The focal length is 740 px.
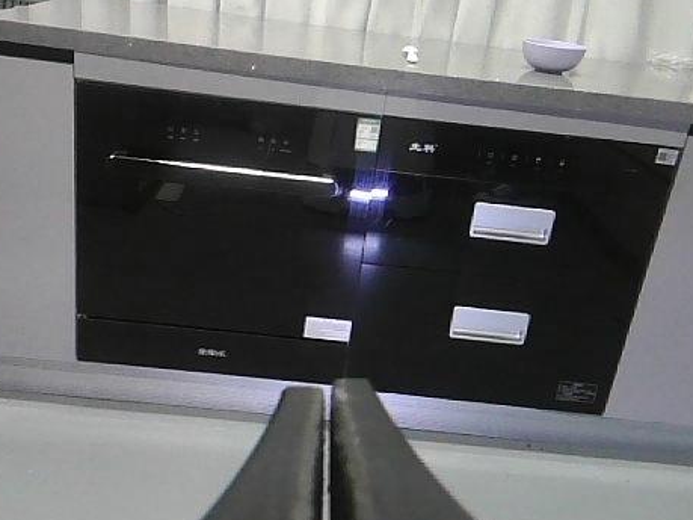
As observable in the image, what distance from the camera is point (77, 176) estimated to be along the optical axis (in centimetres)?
145.5

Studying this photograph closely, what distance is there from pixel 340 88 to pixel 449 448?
86.6cm

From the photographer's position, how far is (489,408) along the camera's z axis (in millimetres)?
1739

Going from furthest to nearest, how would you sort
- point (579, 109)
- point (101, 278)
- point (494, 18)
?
point (494, 18), point (101, 278), point (579, 109)

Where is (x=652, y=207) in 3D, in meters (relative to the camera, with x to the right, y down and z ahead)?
(0.598, -0.102, 1.516)

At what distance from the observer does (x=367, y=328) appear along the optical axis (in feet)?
5.393

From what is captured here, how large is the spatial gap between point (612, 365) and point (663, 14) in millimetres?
939

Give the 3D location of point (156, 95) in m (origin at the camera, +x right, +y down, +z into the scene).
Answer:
(-0.354, -0.304, 1.400)

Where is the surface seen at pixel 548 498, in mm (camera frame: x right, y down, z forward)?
(428, 506, 1653)

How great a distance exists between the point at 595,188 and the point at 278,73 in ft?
2.131

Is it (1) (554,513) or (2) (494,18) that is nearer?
(1) (554,513)

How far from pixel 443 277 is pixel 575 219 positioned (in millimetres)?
287

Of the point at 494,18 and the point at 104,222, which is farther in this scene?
the point at 494,18

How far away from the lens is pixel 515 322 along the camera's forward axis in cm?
164.5

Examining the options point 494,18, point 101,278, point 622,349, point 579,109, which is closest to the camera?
point 579,109

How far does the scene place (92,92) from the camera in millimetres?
1394

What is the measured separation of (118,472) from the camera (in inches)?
57.43

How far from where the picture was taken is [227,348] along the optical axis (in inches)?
65.39

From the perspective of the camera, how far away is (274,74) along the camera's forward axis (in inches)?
54.55

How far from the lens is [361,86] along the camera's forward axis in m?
1.421

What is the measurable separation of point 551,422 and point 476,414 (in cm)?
17.4

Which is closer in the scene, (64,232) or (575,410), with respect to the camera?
(64,232)

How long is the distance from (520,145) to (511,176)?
0.205 ft
